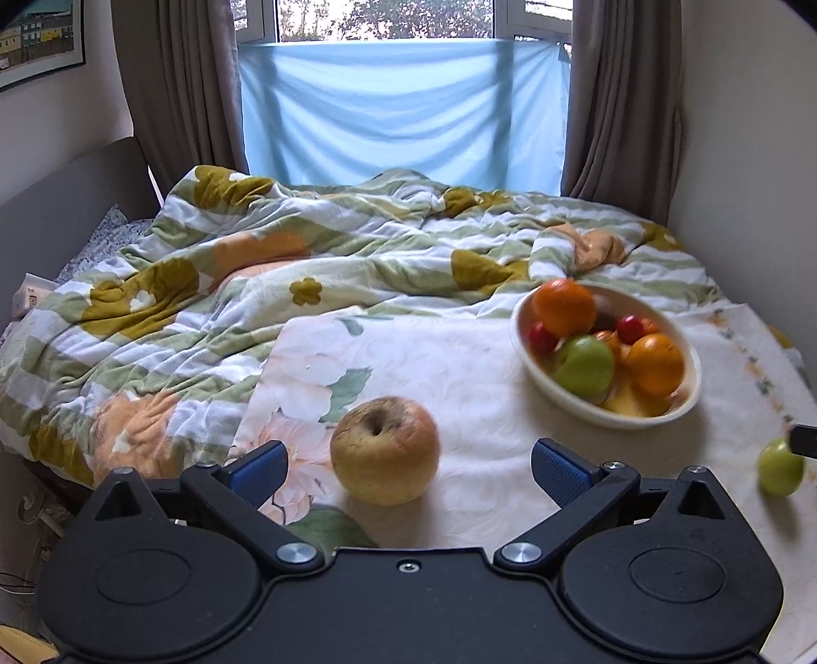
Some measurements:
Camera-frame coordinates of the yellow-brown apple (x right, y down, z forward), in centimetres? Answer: (-1.4, 5.1, 20.8)
